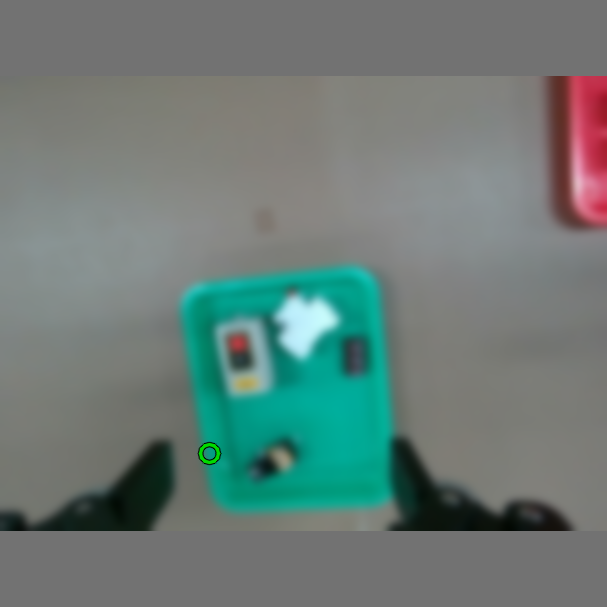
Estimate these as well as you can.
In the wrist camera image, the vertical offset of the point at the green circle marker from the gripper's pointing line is 6.9 inches down.
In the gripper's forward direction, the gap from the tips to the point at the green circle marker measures 13.4 inches.
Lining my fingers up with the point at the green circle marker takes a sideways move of 5.1 inches to the left.
